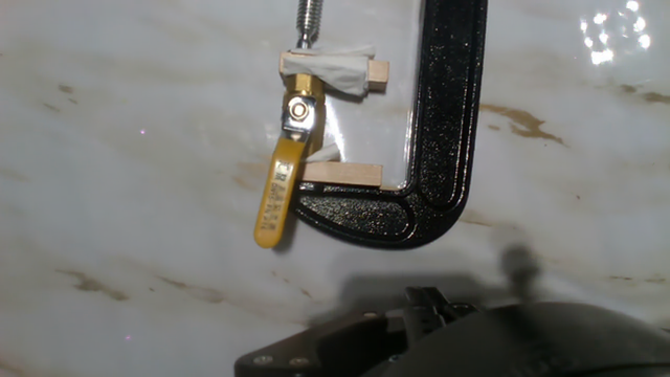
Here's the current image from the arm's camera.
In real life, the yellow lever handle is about 6.8 centimeters long.
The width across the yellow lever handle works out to 1.6 centimeters.
